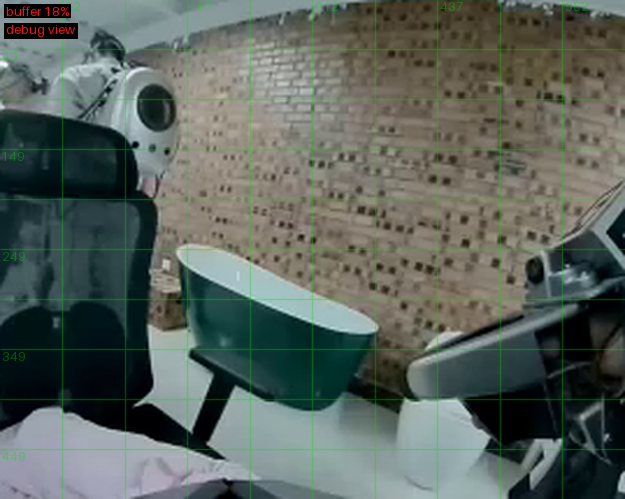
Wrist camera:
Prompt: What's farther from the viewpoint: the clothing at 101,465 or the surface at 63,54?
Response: The surface at 63,54

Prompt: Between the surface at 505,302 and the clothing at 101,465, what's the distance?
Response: About 2.0 metres

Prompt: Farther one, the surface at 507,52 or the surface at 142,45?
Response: The surface at 142,45

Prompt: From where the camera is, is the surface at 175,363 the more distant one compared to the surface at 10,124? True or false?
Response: True

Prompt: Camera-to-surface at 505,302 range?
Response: About 1.9 metres

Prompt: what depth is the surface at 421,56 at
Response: About 2.1 metres

